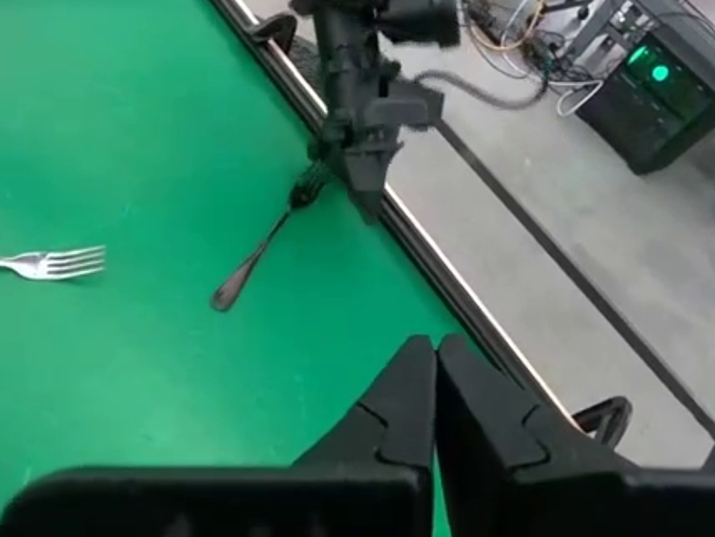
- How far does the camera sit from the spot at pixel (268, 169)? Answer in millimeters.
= 584
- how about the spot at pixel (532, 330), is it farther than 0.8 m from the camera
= Yes.
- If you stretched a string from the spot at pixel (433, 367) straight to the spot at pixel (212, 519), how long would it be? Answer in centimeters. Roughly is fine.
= 6
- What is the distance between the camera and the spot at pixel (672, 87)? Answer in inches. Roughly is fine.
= 90
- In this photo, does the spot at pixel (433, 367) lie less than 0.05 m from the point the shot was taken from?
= No.
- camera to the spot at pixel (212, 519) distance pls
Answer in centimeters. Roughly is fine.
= 4
